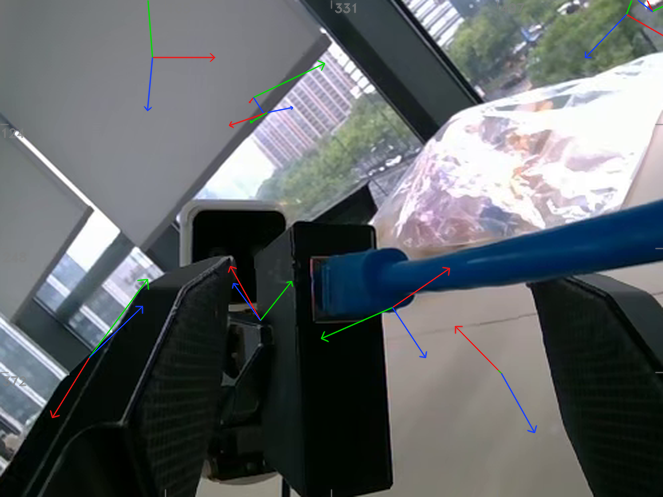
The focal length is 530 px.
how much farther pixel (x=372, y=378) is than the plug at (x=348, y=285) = 2.5 cm.
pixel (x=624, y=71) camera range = 45.4 cm.
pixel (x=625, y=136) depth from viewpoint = 39.5 cm.
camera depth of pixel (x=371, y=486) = 12.0 cm.
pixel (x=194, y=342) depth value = 7.9 cm.
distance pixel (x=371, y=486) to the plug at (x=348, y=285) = 5.3 cm.
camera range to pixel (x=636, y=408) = 6.8 cm.
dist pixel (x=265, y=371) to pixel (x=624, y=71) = 45.9 cm.
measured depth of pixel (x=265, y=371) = 13.8 cm.
